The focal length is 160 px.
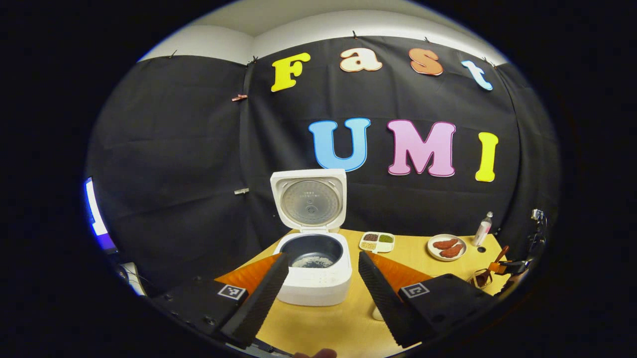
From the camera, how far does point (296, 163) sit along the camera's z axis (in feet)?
3.059

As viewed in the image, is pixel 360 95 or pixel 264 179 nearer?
pixel 360 95

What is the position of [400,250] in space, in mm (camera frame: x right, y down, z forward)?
(363, 343, 582)

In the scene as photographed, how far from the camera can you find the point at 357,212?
84.8cm

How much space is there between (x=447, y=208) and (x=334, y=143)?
28.86 inches

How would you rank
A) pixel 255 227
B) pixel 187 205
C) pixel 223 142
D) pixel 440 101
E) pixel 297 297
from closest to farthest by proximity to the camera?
pixel 297 297, pixel 440 101, pixel 187 205, pixel 223 142, pixel 255 227

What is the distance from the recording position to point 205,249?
2.403ft

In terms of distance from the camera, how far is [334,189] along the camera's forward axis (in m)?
0.493

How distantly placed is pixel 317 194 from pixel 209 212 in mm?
745

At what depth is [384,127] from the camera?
0.692 metres

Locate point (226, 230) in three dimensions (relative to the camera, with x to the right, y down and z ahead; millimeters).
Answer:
(-622, 369, 889)

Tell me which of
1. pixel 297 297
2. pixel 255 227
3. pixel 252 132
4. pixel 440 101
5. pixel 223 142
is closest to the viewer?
pixel 297 297

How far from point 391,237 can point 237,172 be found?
1036mm

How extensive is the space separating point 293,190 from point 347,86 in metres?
0.689

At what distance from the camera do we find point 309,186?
49.4 centimetres

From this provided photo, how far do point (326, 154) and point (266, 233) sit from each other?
2.619ft

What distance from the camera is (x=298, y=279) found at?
0.307 m

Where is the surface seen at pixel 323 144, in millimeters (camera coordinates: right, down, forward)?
(24, -234, 840)

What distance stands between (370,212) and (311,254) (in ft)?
1.388

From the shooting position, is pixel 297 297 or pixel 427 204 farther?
pixel 427 204

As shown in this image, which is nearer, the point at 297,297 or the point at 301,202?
the point at 297,297

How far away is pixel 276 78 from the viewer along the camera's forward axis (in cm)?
82.2

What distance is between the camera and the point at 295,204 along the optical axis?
0.538 metres
